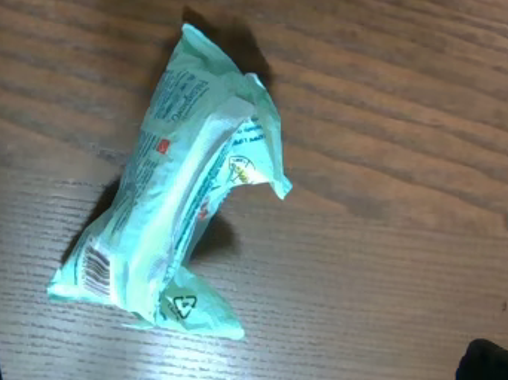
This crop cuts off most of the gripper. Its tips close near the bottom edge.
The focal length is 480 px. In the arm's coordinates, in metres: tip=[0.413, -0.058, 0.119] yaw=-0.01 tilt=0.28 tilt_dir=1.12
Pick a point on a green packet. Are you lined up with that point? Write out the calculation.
Green packet: pixel (207, 152)
Where the gripper would land: (195, 246)
Offset right in the picture ≈ 0.005 m
Offset up in the picture ≈ 0.034 m
Picture right, in the arm's axes = (cos(yaw), sin(yaw)) = (cos(-0.01), sin(-0.01)) = (1.000, -0.010)
Picture up, in the arm's axes = (-sin(yaw), cos(yaw)) = (0.010, 1.000)
Move = offset right · picture right + offset up · picture up = 0.005 · (1.000, -0.010) + 0.034 · (0.010, 1.000) = (0.005, 0.034) m
Goal = tip + move = (0.413, -0.058) + (0.005, 0.034) = (0.418, -0.024) m
Length of the move = √(0.005² + 0.034²) = 0.034 m
Lined up (within 0.02 m)? 0.034 ≥ 0.02, so no
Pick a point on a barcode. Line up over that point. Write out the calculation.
Barcode: pixel (97, 275)
Where the gripper would land: (195, 246)
Offset right in the picture ≈ -0.036 m
Offset up in the picture ≈ -0.014 m
Picture right, in the arm's axes = (cos(yaw), sin(yaw)) = (cos(-0.01), sin(-0.01)) = (1.000, -0.010)
Picture up, in the arm's axes = (-sin(yaw), cos(yaw)) = (0.010, 1.000)
Move = offset right · picture right + offset up · picture up = -0.036 · (1.000, -0.010) + (-0.014) · (0.010, 1.000) = (-0.036, -0.014) m
Goal = tip + move = (0.413, -0.058) + (-0.036, -0.014) = (0.377, -0.072) m
Length of the move = √((-0.036)² + (-0.014)²) = 0.039 m
Lined up to begin with (within 0.02 m)? 0.039 ≥ 0.02, so no
